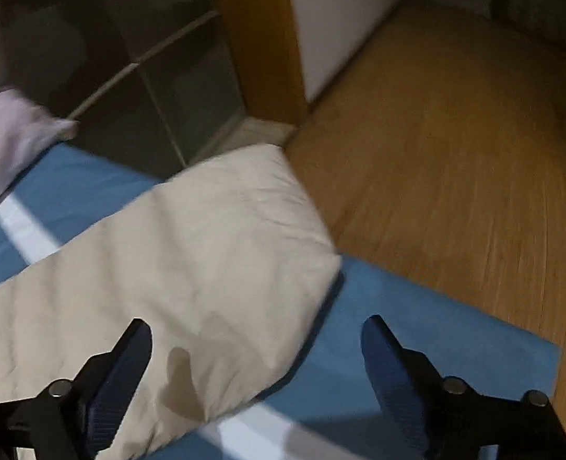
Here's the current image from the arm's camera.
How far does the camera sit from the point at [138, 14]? 77.8 cm
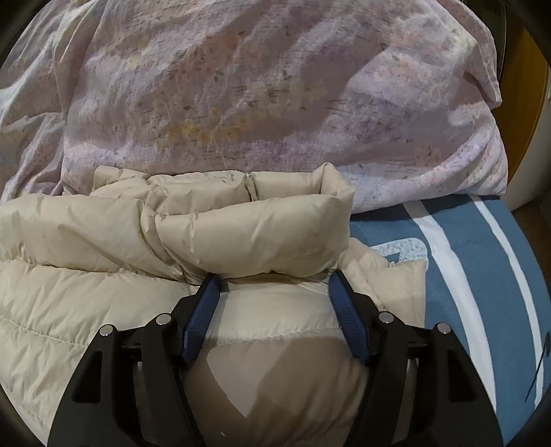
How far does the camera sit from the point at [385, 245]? 14.3 cm
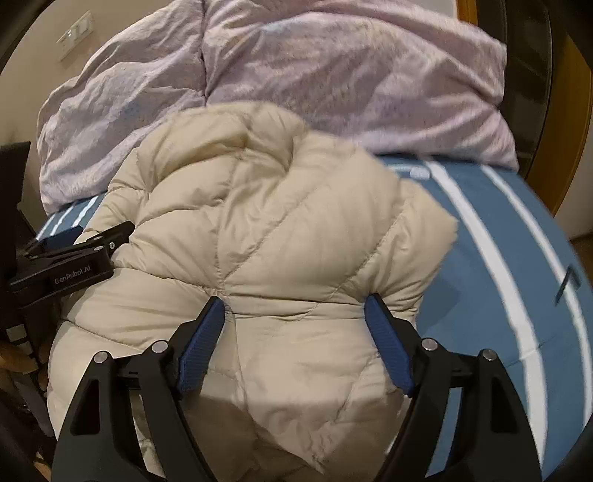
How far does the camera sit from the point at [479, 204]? 22.0 cm
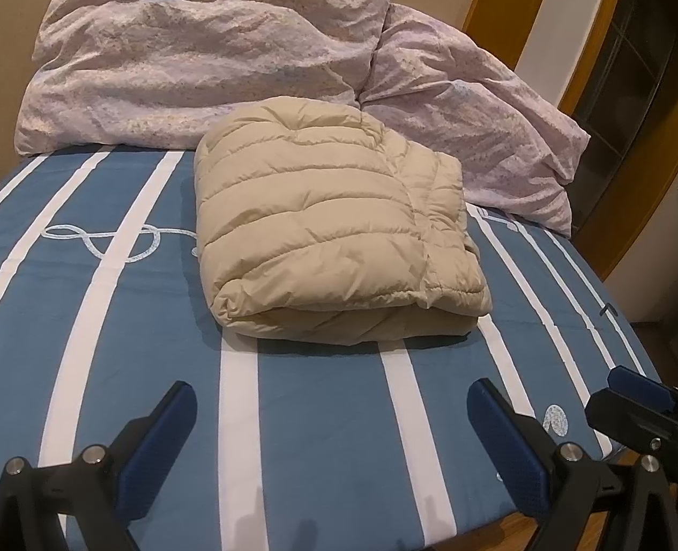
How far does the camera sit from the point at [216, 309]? 22.3 cm
